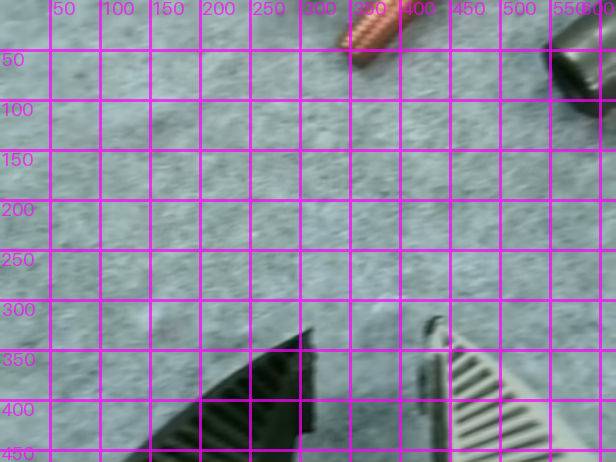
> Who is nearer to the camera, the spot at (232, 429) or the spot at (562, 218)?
the spot at (232, 429)
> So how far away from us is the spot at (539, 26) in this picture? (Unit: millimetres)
132 millimetres
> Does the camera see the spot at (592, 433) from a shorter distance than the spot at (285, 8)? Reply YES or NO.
YES
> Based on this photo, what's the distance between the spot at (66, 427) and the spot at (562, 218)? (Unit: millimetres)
126 millimetres
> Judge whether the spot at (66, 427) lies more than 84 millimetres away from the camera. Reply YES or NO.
YES
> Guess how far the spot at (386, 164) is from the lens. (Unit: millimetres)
139 millimetres
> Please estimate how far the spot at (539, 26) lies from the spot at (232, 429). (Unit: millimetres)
101 millimetres
